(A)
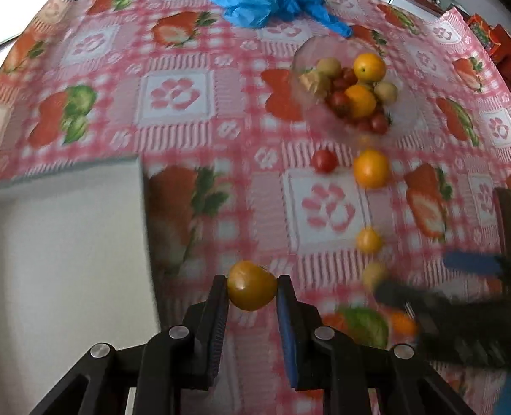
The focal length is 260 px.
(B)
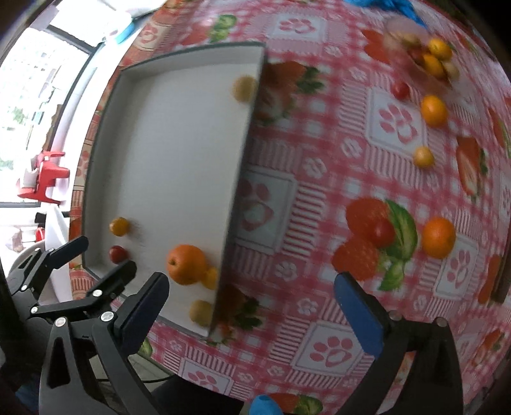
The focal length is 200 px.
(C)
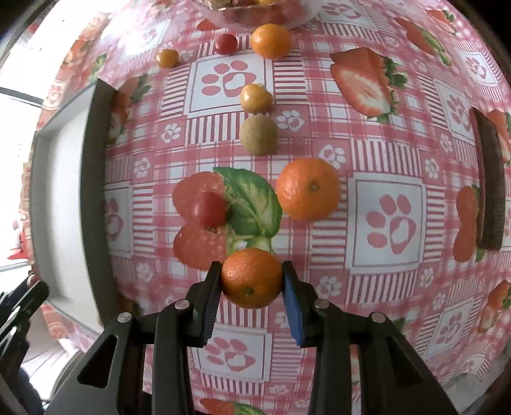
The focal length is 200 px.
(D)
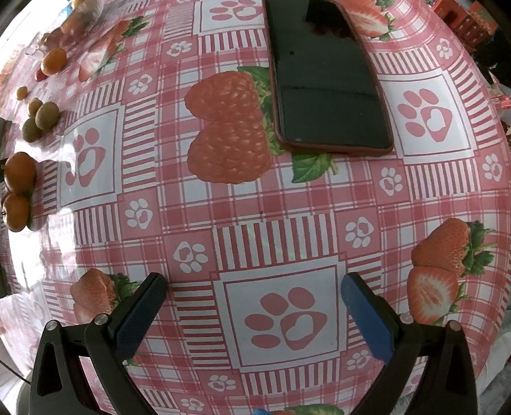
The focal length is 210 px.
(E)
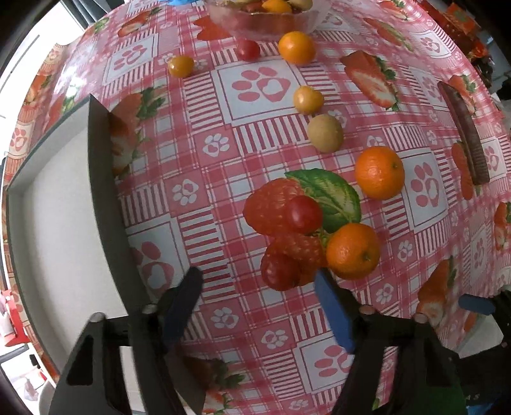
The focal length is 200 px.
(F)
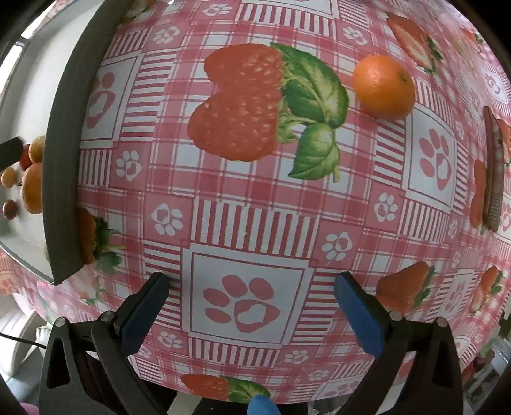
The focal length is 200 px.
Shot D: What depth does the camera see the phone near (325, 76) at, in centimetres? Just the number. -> 13.5
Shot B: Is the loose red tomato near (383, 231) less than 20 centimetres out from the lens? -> yes
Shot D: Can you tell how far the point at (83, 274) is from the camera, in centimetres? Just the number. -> 12.9
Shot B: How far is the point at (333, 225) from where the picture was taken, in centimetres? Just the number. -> 16.4
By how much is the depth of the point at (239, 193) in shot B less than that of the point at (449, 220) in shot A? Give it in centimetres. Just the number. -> 5.3
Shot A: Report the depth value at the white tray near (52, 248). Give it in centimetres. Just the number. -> 17.1
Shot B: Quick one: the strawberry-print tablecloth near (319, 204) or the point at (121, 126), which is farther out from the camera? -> point at (121, 126)
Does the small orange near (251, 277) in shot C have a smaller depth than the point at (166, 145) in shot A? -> yes
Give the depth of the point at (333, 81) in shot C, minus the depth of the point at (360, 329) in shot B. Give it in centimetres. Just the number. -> 5.5
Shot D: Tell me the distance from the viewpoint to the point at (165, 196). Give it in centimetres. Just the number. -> 13.6
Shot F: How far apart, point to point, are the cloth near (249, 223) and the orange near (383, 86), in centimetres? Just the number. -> 10.4
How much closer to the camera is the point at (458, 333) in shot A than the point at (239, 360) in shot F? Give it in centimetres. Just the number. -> 3.6
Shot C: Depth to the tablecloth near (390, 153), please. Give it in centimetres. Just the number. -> 12.0
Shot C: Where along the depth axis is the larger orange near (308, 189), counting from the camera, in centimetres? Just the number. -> 10.3
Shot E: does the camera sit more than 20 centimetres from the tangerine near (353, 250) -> no
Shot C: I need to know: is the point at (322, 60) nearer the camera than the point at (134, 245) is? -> yes
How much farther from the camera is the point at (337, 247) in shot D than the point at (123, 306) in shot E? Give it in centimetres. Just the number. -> 4.1
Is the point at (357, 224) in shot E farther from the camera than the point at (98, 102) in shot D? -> no
